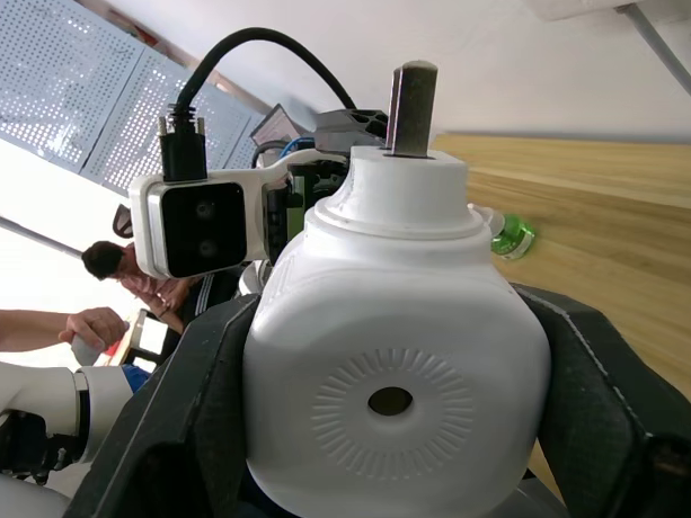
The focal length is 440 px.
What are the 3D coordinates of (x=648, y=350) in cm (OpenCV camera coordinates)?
(21.2, 6.4, 30.3)

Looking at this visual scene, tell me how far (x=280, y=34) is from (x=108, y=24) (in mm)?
1217

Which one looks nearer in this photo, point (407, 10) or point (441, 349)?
point (441, 349)

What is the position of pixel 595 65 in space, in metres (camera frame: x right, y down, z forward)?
(0.190, -0.147, 0.328)

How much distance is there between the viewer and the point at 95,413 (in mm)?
328

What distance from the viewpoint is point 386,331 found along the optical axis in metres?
0.072

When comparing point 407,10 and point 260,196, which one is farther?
point 407,10

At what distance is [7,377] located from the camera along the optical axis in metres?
0.309

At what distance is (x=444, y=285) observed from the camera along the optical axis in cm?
7.2

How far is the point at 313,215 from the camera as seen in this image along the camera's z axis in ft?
0.283

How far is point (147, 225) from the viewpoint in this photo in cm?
18.7

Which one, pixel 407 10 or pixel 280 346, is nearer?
pixel 280 346

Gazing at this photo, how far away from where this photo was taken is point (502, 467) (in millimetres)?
82

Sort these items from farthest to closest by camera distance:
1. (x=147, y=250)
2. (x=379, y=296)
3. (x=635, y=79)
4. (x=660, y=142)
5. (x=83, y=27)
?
(x=83, y=27), (x=660, y=142), (x=635, y=79), (x=147, y=250), (x=379, y=296)

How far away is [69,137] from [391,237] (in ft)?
4.603

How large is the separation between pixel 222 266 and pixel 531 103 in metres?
0.384

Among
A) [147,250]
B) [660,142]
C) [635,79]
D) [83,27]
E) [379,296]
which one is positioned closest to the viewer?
[379,296]

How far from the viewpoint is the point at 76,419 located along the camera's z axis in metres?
0.320

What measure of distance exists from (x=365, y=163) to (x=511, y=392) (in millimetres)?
47

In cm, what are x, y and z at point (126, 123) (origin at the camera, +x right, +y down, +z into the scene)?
(-62.0, -38.5, 123.5)

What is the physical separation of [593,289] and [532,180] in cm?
15.8

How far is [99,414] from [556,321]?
353mm

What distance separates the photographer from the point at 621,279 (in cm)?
34.2
